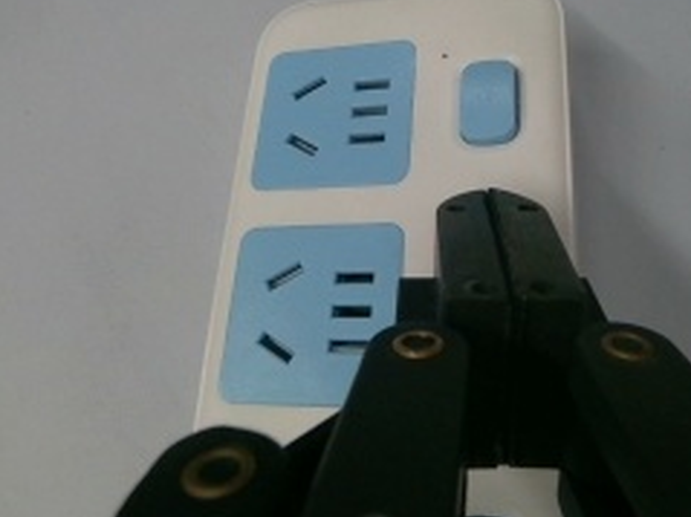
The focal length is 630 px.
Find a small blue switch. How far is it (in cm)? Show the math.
Location: (487, 79)
Edge pixels: (461, 103), (518, 103)
Apparent size = 518 - 461 = 57 px
Real size: about 1.1 cm
Distance = focal length * real size / apparent size = 630 * 1.1 / 57 = 12.2 cm
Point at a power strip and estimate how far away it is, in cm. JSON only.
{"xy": [406, 99], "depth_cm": 13.0}
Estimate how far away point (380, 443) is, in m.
0.057
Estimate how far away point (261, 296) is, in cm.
12.1
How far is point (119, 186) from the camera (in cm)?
17.8
